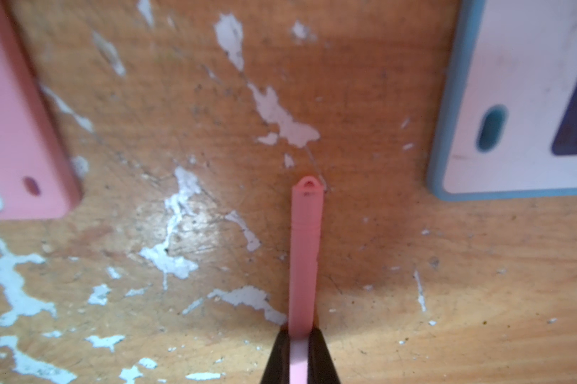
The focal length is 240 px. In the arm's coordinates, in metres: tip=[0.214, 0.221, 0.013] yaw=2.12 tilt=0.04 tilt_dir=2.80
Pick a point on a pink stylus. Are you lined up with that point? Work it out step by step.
Pink stylus: pixel (308, 190)
Spot straight below the gripper: (302, 344)
Error right in the picture ≈ 0.000 m
Error up in the picture ≈ 0.062 m
Picture right, in the arm's axes = (cos(yaw), sin(yaw)) = (cos(2.12), sin(2.12)) = (-0.522, 0.853)
Picture up, in the arm's axes = (-sin(yaw), cos(yaw)) = (-0.853, -0.522)
Move = error right · picture right + error up · picture up = 0.000 · (-0.522, 0.853) + 0.062 · (-0.853, -0.522) = (-0.053, -0.032) m
New position = tip + move = (0.214, 0.221) + (-0.053, -0.032) = (0.161, 0.189) m
Distance to move = √((-0.053)² + (-0.032)²) = 0.062 m
Lined up (within 0.02 m)? 0.062 ≥ 0.02, so no
